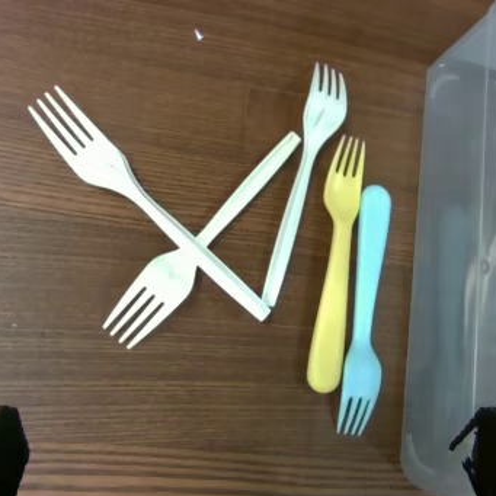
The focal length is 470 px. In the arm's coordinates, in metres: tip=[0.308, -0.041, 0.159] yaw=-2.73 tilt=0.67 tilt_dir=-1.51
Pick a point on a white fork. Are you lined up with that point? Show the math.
White fork: pixel (160, 288)
Where the gripper would land if lowered straight down: (162, 373)
Error right in the image ≈ -0.005 m
Error up in the image ≈ 0.046 m
Image right, in the arm's axes = (cos(yaw), sin(yaw)) = (cos(-2.73), sin(-2.73)) = (-0.916, -0.400)
Image up, in the arm's axes = (-sin(yaw), cos(yaw)) = (0.400, -0.916)
Move = error right * image right + error up * image up = -0.005 * (-0.916, -0.400) + 0.046 * (0.400, -0.916) = (0.023, -0.040) m
Target = tip + move = (0.308, -0.041) + (0.023, -0.040) = (0.331, -0.081) m
Length of the move = sqrt(0.023^2 + (-0.040)^2) = 0.046 m
Lined up (within 0.02 m)? 0.046 >= 0.02, so no
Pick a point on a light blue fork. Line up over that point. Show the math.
Light blue fork: pixel (361, 364)
Where the gripper would land if lowered straight down: (162, 373)
Error right in the image ≈ 0.117 m
Error up in the image ≈ 0.007 m
Image right, in the arm's axes = (cos(yaw), sin(yaw)) = (cos(-2.73), sin(-2.73)) = (-0.916, -0.400)
Image up, in the arm's axes = (-sin(yaw), cos(yaw)) = (0.400, -0.916)
Move = error right * image right + error up * image up = 0.117 * (-0.916, -0.400) + 0.007 * (0.400, -0.916) = (-0.104, -0.053) m
Target = tip + move = (0.308, -0.041) + (-0.104, -0.053) = (0.204, -0.094) m
Length of the move = sqrt((-0.104)^2 + (-0.053)^2) = 0.117 m
Already lined up (within 0.02 m)? 0.117 >= 0.02, so no
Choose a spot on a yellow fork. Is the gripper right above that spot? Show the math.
Yellow fork: pixel (345, 175)
Where the gripper would land if lowered straight down: (162, 373)
Error right in the image ≈ 0.111 m
Error up in the image ≈ 0.126 m
Image right, in the arm's axes = (cos(yaw), sin(yaw)) = (cos(-2.73), sin(-2.73)) = (-0.916, -0.400)
Image up, in the arm's axes = (-sin(yaw), cos(yaw)) = (0.400, -0.916)
Move = error right * image right + error up * image up = 0.111 * (-0.916, -0.400) + 0.126 * (0.400, -0.916) = (-0.051, -0.160) m
Target = tip + move = (0.308, -0.041) + (-0.051, -0.160) = (0.257, -0.201) m
Length of the move = sqrt((-0.051)^2 + (-0.160)^2) = 0.168 m
Lined up (within 0.02 m)? 0.168 >= 0.02, so no
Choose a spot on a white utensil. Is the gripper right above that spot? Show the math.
White utensil: pixel (326, 106)
Where the gripper would land if lowered straight down: (162, 373)
Error right in the image ≈ 0.093 m
Error up in the image ≈ 0.167 m
Image right, in the arm's axes = (cos(yaw), sin(yaw)) = (cos(-2.73), sin(-2.73)) = (-0.916, -0.400)
Image up, in the arm's axes = (-sin(yaw), cos(yaw)) = (0.400, -0.916)
Move = error right * image right + error up * image up = 0.093 * (-0.916, -0.400) + 0.167 * (0.400, -0.916) = (-0.018, -0.190) m
Target = tip + move = (0.308, -0.041) + (-0.018, -0.190) = (0.290, -0.231) m
Length of the move = sqrt((-0.018)^2 + (-0.190)^2) = 0.191 m
Lined up (within 0.02 m)? 0.191 >= 0.02, so no
